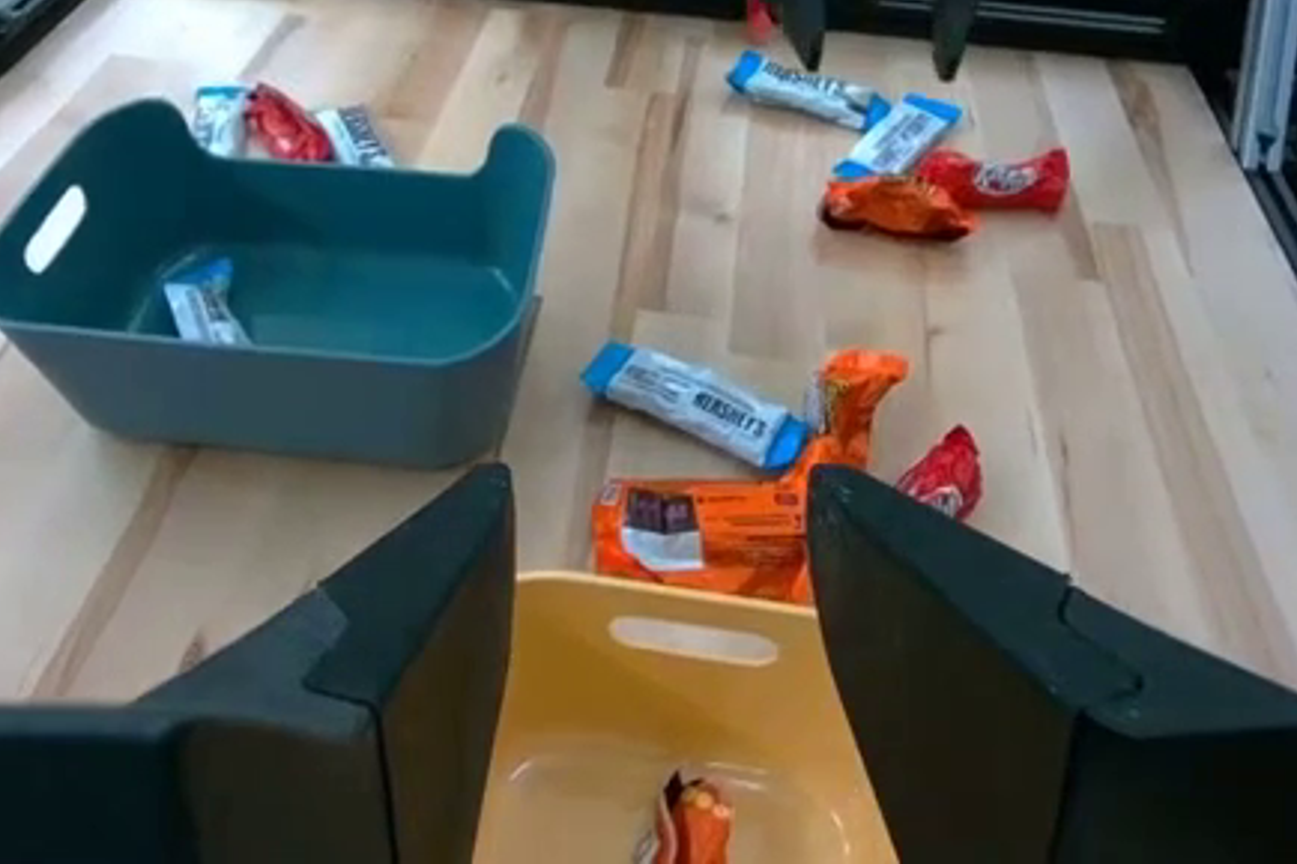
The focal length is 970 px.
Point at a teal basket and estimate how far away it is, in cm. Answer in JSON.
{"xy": [384, 255], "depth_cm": 45.6}
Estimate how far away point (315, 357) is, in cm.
32.0
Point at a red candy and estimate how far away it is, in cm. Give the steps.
Pixel: (990, 186)
Edge pixels: (918, 179), (1068, 179)
Span in the image = 1068 - 918 = 150 px
Real span: about 7.6 cm
Distance = focal length * real span / span in the image = 970 * 7.6 / 150 = 49.1 cm
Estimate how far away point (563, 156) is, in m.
0.53
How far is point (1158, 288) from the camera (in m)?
0.47
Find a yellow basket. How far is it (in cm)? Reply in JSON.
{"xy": [670, 680], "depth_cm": 28.3}
